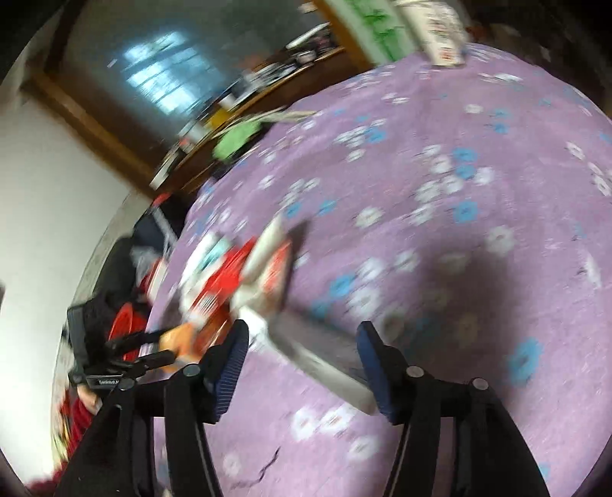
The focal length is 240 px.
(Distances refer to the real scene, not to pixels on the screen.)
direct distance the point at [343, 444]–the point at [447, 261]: 15 cm
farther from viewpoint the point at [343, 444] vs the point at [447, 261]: The point at [447, 261]
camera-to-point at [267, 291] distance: 20 cm
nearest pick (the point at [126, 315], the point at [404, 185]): The point at [404, 185]
